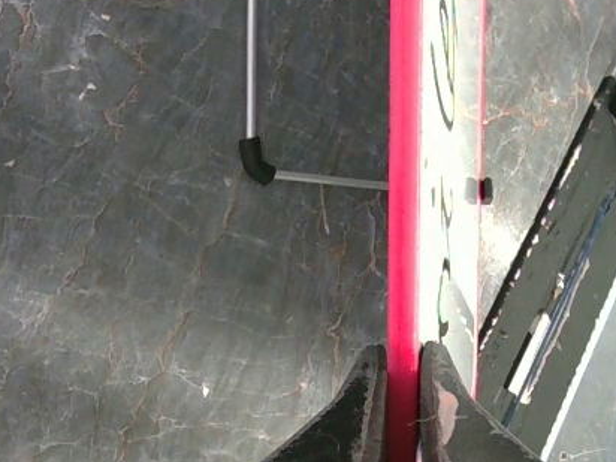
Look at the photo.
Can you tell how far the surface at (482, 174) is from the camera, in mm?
443 mm
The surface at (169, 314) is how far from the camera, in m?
0.323 m
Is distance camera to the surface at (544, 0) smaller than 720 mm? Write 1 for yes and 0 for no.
1
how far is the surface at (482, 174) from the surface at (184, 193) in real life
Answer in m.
0.215 m
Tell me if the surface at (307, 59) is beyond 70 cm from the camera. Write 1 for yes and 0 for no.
0
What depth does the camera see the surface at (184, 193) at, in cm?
32.6 cm
